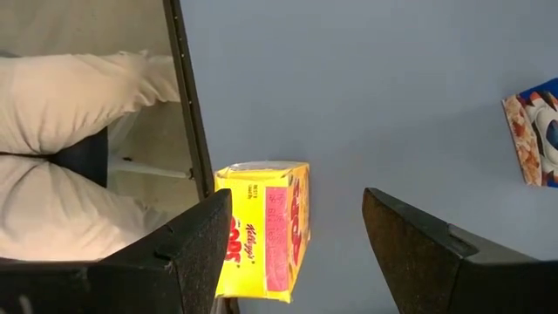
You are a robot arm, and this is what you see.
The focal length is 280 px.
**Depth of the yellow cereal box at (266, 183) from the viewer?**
about 14.7 cm

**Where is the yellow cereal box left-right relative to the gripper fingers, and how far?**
left 1.6 cm

